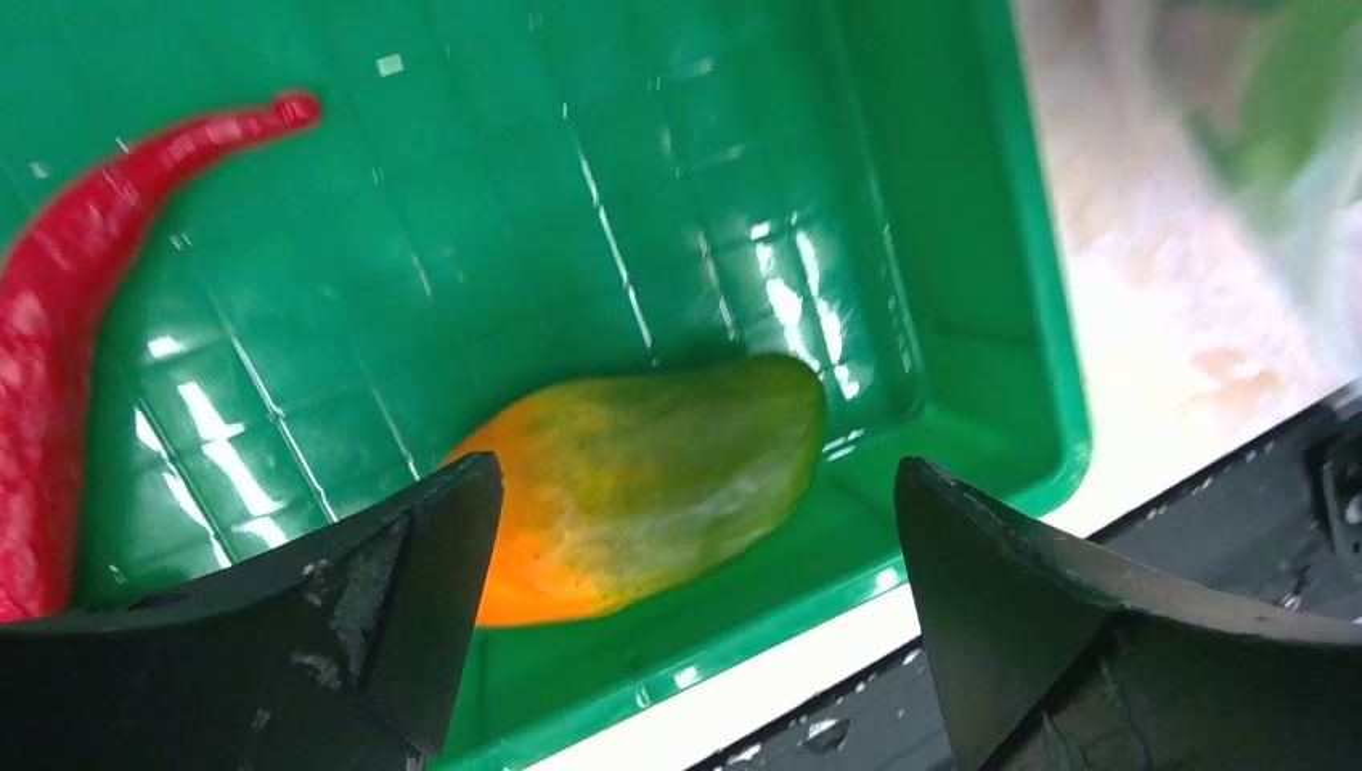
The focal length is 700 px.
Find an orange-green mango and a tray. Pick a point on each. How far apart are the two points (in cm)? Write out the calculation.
Orange-green mango: at (643, 482), depth ≈ 18.4 cm
Tray: at (964, 241), depth ≈ 20.1 cm
Offset across the image ≈ 11.4 cm
Depth offset = 20.1 - 18.4 = 1.7 cm
Straight-line distance = √(offset across the image² + depth offset²) = √(11.4² + 1.7²) = 11.5 cm
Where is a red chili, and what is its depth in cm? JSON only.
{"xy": [73, 305], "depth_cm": 16.3}
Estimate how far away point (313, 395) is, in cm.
19.7
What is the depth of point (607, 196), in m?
0.207
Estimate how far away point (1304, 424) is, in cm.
30.7
